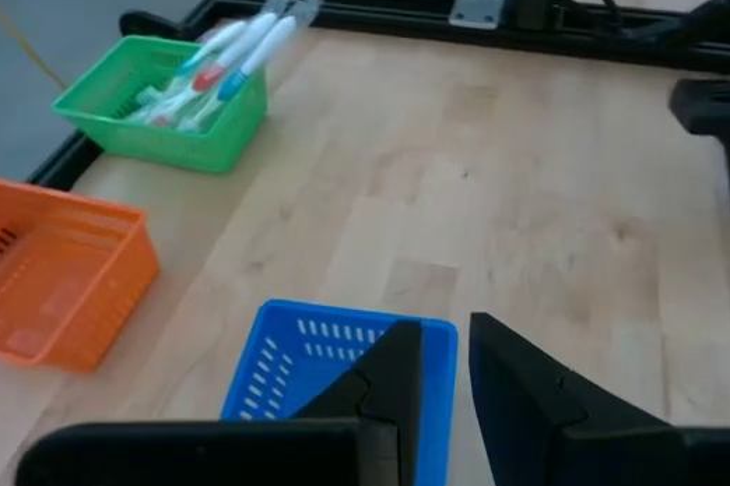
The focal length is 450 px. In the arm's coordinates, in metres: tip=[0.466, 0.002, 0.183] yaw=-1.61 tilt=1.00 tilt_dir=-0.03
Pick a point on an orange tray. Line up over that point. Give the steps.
Orange tray: pixel (53, 260)
Spot straight below the gripper: (424, 478)
Error right in the picture ≈ -0.281 m
Error up in the picture ≈ 0.153 m
Picture right, in the arm's axes = (cos(yaw), sin(yaw)) = (cos(-1.61), sin(-1.61)) = (-0.039, -0.999)
Picture up, in the arm's axes = (-sin(yaw), cos(yaw)) = (0.999, -0.039)
Move = error right × picture right + error up × picture up = -0.281 × (-0.039, -0.999) + 0.153 × (0.999, -0.039) = (0.164, 0.275) m
New position = tip + move = (0.466, 0.002) + (0.164, 0.275) = (0.630, 0.277) m
Length of the move = √(0.164² + 0.275²) = 0.320 m
Already lined up (within 0.02 m)? 0.320 ≥ 0.02, so no
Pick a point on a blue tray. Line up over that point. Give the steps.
Blue tray: pixel (308, 340)
Spot straight below the gripper: (424, 478)
Error right in the picture ≈ -0.067 m
Error up in the picture ≈ 0.066 m
Picture right, in the arm's axes = (cos(yaw), sin(yaw)) = (cos(-1.61), sin(-1.61)) = (-0.039, -0.999)
Picture up, in the arm's axes = (-sin(yaw), cos(yaw)) = (0.999, -0.039)
Move = error right × picture right + error up × picture up = -0.067 × (-0.039, -0.999) + 0.066 × (0.999, -0.039) = (0.069, 0.064) m
New position = tip + move = (0.466, 0.002) + (0.069, 0.064) = (0.535, 0.066) m
Length of the move = √(0.069² + 0.064²) = 0.094 m
Already lined up (within 0.02 m)? 0.094 ≥ 0.02, so no
